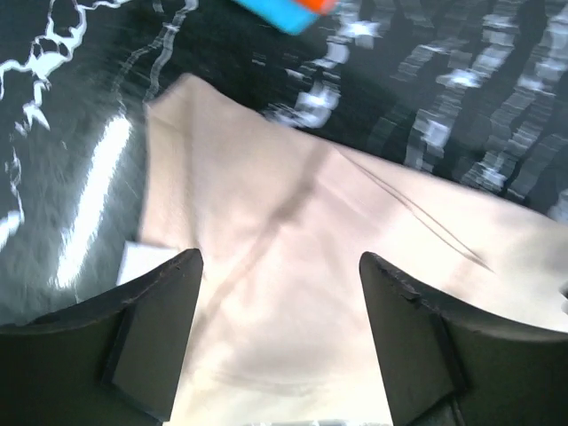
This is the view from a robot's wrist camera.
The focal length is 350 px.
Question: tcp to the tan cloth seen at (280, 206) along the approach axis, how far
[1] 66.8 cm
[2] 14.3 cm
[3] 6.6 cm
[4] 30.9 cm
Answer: 3

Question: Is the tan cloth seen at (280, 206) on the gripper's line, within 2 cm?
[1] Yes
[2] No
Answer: 2

